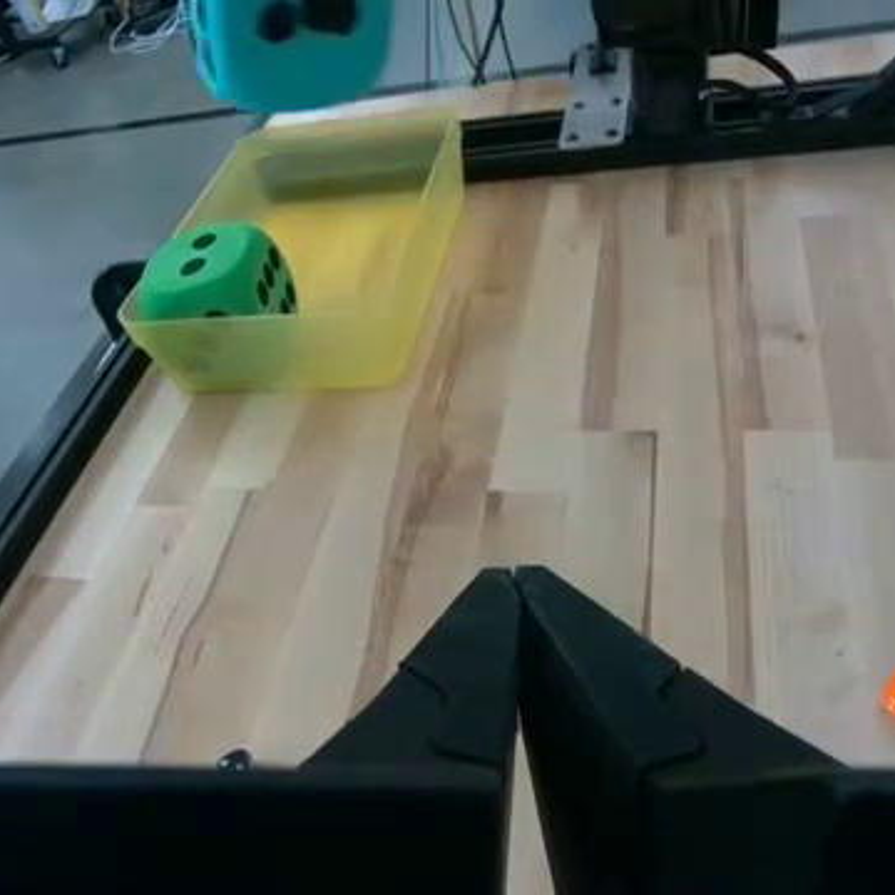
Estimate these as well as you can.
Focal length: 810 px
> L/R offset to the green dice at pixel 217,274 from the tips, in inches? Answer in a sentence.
Taken left-right from the claw, the green dice at pixel 217,274 is located 5.8 inches to the left.
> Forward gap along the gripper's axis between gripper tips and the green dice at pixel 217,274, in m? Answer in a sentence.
Moving straight along its axis, the tool tip reaches the level of the green dice at pixel 217,274 after 0.402 metres.
